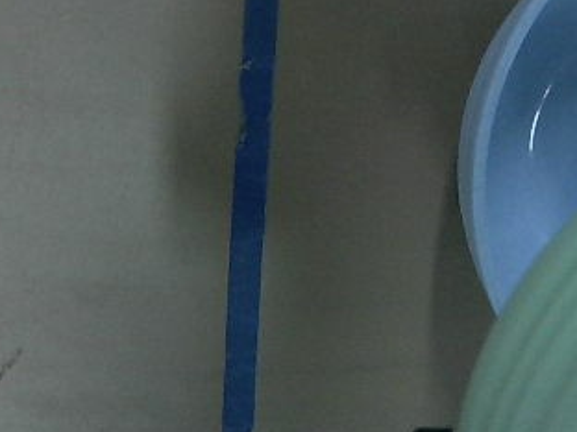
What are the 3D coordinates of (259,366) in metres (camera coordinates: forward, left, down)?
(0.278, 0.009, 0.048)

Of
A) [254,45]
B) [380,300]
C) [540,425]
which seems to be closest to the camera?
[540,425]

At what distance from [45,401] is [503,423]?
186 millimetres

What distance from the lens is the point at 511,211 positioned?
0.26 metres

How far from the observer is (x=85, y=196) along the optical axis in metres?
0.26

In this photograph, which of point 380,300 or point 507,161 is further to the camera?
point 380,300

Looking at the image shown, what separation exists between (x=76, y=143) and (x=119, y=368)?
70 millimetres

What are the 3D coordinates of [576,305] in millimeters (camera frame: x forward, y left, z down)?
(116, -40, 13)

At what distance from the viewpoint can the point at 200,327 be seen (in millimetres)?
273

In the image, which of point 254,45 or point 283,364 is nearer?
point 254,45

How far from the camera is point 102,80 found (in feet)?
0.83

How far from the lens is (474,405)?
5.11 inches

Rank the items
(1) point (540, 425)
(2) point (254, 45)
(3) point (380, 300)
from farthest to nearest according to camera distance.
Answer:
(3) point (380, 300) > (2) point (254, 45) > (1) point (540, 425)

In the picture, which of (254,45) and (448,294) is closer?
(254,45)

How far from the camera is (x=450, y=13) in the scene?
262 mm

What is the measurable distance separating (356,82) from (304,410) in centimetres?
10.8

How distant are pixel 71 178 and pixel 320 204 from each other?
0.243 ft

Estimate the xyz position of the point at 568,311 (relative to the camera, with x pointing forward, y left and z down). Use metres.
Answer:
(0.118, -0.039, 0.013)

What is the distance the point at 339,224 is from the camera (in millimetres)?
272

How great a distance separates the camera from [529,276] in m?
0.13

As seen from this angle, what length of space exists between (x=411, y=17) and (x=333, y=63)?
0.03 m

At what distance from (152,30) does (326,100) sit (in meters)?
0.06

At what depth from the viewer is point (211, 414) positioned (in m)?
0.28
